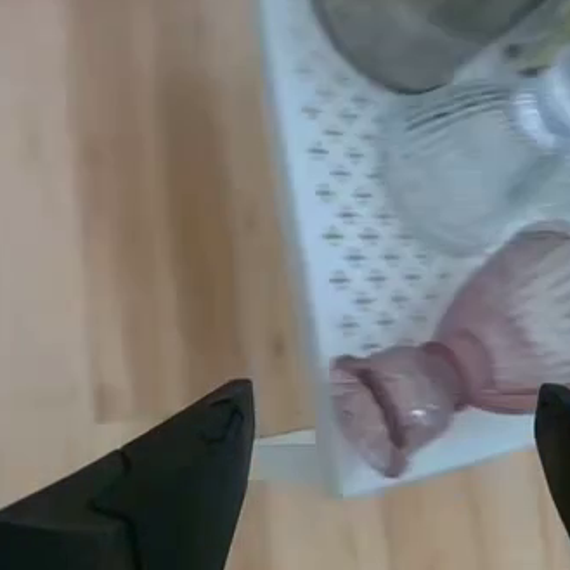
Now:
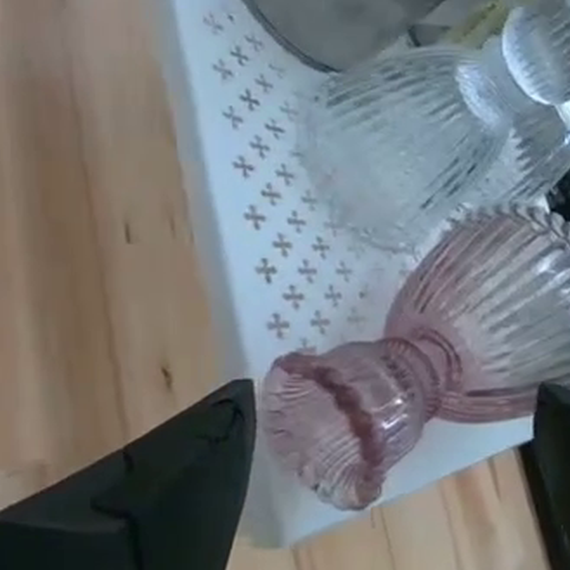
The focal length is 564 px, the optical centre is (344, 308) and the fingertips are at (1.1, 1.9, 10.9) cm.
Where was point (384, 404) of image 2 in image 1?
[413, 400]
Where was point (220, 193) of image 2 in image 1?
[305, 217]
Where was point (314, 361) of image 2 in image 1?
[358, 362]
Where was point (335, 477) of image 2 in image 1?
[378, 451]
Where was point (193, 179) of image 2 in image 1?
[282, 206]
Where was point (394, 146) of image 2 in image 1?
[457, 168]
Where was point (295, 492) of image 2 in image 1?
[353, 458]
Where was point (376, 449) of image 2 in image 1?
[401, 436]
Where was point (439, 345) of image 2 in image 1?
[480, 349]
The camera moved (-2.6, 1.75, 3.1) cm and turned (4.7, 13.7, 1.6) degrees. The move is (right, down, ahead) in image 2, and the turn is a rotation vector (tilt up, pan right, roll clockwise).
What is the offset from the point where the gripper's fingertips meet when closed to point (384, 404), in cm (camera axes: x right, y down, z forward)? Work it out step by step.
In image 1: (413, 400)
Lens distortion: small
Without the rotation = (413, 400) rotated by (-4.7, -13.7, -1.6) degrees = (281, 448)
Parallax in x = 281 − 384 = -103 px
Pixels from centre = 281 − 344 = -63 px
Depth = (focal length × move right − pixels from centre × move ahead) / parallax = (564 × (-2.6) − (-63) × 3.1) / (-103) = (-1466.4 − (-195.3)) / (-103) = -1271.1 / (-103) = 12.3 cm
Right of the camera = (x − centre x) × depth / focal length = (384 − 344) × 12.3 / 564 = 0.9 cm
Down from the camera = (y − centre y) × depth / focal length = (404 − 308) × 12.3 / 564 = 2.1 cm
Offset = (right, down, depth) − fingertips = (0.9, 2.1, 12.3) − (1.1, 1.9, 10.9) = (-0.2, 0.2, 1.4) cm
Would closing now pinch that exact spot? maybe
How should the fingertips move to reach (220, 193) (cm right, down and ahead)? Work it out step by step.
In image 1: (305, 217)
Lens distortion: small
Without the rotation = (305, 217) rotated by (-4.7, -13.7, -1.6) degrees = (164, 264)
Parallax in y = 264 − 193 = 71 px
Pixels from centre = 264 − 308 = -44 px
Depth = (focal length × move down − pixels from centre × move ahead) / parallax = (564 × 1.75 − (-44) × 3.1) / 71 = (987 − (-136.4)) / 71 = 1123.4 / 71 = 15.8 cm
Right of the camera = (x − centre x) × depth / focal length = (220 − 344) × 15.8 / 564 = -3.5 cm
Down from the camera = (y − centre y) × depth / focal length = (193 − 308) × 15.8 / 564 = -3.2 cm
Offset = (right, down, depth) − fingertips = (-3.5, -3.2, 15.8) − (1.1, 1.9, 10.9) = (-4.6, -5.1, 4.9) cm
Would closing now pinch that exact spot? no
